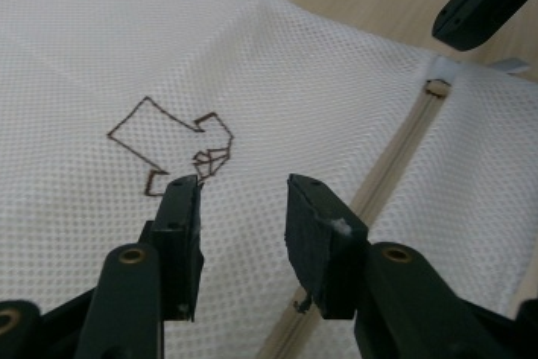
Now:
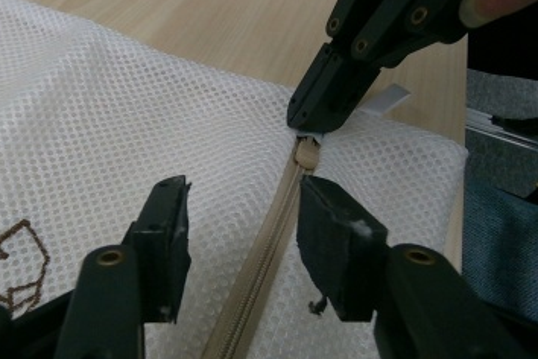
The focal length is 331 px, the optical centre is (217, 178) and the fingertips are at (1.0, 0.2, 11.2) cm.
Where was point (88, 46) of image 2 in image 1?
[257, 3]
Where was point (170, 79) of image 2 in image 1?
[315, 34]
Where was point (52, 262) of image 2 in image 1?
[235, 138]
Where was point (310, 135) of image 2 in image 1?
[441, 79]
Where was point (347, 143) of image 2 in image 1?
[476, 85]
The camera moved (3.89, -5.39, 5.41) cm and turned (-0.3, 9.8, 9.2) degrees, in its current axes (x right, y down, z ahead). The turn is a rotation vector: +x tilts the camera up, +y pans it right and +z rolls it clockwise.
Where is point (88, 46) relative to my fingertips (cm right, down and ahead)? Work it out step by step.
Same point in image 1: (257, 3)
Lens distortion: small
With the camera's turn undone = (257, 3) rotated by (0.3, -9.8, -9.2) degrees = (172, 1)
Disparity in x = 172 - 88 = 84 px
Pixels from centre = 172 - 217 = -45 px
Depth = (focal length * move right - pixels from centre * move ahead) / disparity = (331 * 3.89 - (-45) * 5.41) / 84 = (1287.59 - (-243.45)) / 84 = 1531.04 / 84 = 18.2 cm
Right of the camera = (x - centre x) * depth / focal length = (88 - 217) * 18.2 / 331 = -7.1 cm
Down from the camera = (y - centre y) * depth / focal length = (46 - 178) * 18.2 / 331 = -7.3 cm
From the fingertips = (right, down, depth) - fingertips = (-7.1, -7.3, 18.2) - (1.0, 0.2, 11.2) = (-8.1, -7.5, 7.0) cm
If I closed now, would that point be between the fingertips? no
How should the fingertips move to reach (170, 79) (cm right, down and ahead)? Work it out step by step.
Same point in image 1: (315, 34)
Lens distortion: small
With the camera's turn undone = (315, 34) rotated by (0.3, -9.8, -9.2) degrees = (233, 27)
Disparity in x = 233 - 170 = 63 px
Pixels from centre = 233 - 217 = 16 px
Depth = (focal length * move right - pixels from centre * move ahead) / disparity = (331 * 3.89 - 16 * 5.41) / 63 = (1287.59 - 86.56) / 63 = 1201.03 / 63 = 19.1 cm
Right of the camera = (x - centre x) * depth / focal length = (170 - 217) * 19.1 / 331 = -2.7 cm
Down from the camera = (y - centre y) * depth / focal length = (79 - 178) * 19.1 / 331 = -5.7 cm
From the fingertips = (right, down, depth) - fingertips = (-2.7, -5.7, 19.1) - (1.0, 0.2, 11.2) = (-3.7, -5.9, 7.9) cm
If I closed now, would that point be between the fingertips? no
